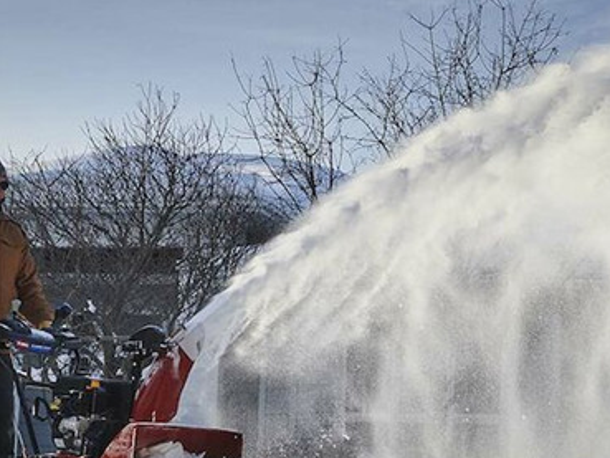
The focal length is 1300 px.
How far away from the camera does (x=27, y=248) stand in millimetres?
7133

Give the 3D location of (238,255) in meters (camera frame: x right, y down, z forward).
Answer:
(-0.90, 0.36, 17.99)

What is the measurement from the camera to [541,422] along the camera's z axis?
15.4m

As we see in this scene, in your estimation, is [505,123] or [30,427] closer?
[30,427]

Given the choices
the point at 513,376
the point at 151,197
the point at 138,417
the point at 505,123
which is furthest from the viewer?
the point at 151,197

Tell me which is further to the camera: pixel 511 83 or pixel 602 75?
pixel 511 83

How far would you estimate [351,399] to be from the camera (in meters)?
17.5

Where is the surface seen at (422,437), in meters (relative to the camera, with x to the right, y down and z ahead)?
(1.48, 2.64, 16.39)

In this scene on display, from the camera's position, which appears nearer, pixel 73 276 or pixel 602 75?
pixel 602 75

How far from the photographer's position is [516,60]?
18048 millimetres

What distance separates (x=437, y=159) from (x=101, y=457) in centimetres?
293

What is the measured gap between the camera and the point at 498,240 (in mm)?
9886

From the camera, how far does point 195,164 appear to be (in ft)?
64.4

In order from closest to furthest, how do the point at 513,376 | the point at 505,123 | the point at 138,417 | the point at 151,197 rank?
the point at 138,417 → the point at 505,123 → the point at 513,376 → the point at 151,197

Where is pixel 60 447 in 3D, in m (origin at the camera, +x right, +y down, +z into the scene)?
(-1.19, 1.07, 6.46)

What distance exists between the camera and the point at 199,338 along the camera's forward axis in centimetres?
612

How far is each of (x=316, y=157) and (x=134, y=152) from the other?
360 centimetres

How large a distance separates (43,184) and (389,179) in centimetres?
1339

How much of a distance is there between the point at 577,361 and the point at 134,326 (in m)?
6.10

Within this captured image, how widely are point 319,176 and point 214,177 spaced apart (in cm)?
207

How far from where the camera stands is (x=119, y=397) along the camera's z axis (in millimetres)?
6141

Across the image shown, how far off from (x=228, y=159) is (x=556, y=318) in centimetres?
677

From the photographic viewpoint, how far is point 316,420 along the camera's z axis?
1773 cm
